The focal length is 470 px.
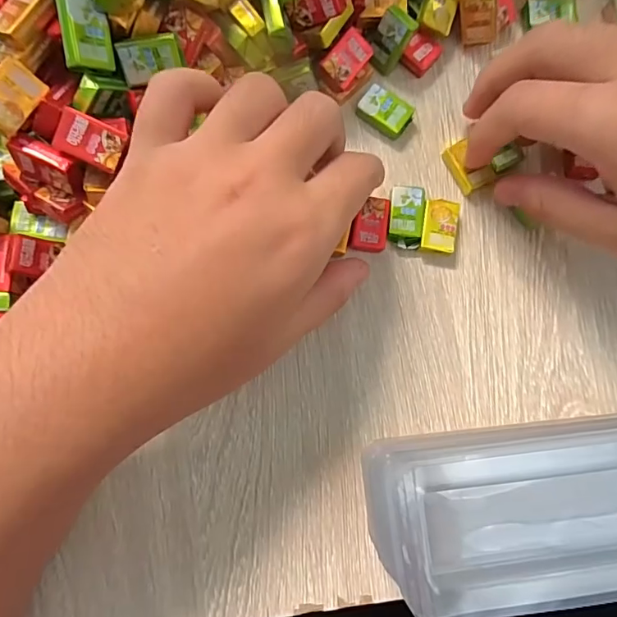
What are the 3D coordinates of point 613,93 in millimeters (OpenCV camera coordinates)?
(106, -75, 163)

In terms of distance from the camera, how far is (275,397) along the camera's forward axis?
224mm

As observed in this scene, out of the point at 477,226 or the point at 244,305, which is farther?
the point at 477,226

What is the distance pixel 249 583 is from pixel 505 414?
14.3 centimetres

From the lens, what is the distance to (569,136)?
0.175m

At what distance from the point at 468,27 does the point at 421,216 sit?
101 mm

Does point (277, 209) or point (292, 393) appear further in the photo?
point (292, 393)

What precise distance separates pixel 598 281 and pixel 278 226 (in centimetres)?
17.4

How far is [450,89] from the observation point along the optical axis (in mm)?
244

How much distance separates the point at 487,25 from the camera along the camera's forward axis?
0.231 m

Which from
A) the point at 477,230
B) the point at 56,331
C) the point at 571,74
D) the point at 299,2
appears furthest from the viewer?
the point at 477,230

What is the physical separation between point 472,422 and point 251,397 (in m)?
0.106

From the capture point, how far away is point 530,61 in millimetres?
189

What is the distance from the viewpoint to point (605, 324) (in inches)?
9.07

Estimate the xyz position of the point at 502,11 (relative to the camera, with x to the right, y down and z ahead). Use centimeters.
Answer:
(9.8, -15.1, 23.7)

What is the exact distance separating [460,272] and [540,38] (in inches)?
4.03

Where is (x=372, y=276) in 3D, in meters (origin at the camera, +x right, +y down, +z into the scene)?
(0.032, -0.016, 0.232)

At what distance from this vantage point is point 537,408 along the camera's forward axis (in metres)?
0.225

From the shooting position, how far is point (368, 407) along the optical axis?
0.224 m

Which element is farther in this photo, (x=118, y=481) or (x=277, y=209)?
(x=118, y=481)

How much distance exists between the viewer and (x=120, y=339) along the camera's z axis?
13.9 centimetres

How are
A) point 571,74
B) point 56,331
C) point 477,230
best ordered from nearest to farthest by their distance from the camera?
point 56,331, point 571,74, point 477,230

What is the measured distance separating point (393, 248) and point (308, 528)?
14.0 centimetres
